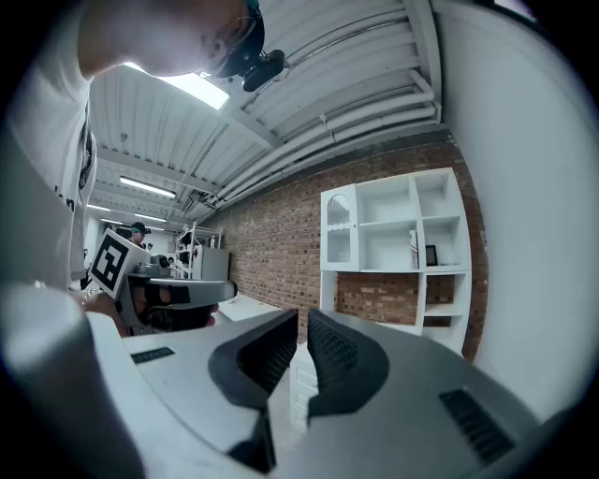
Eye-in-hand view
From where the picture was taken, pixel (248,286) is about 2077 mm away.
Pixel (394,273) appears at a camera distance of 988 mm.
Measured from the camera, the farther of pixel (398,195) and pixel (305,163) is pixel (305,163).
The estimated distance from pixel (398,195) to pixel (248,286) is 2249 mm.
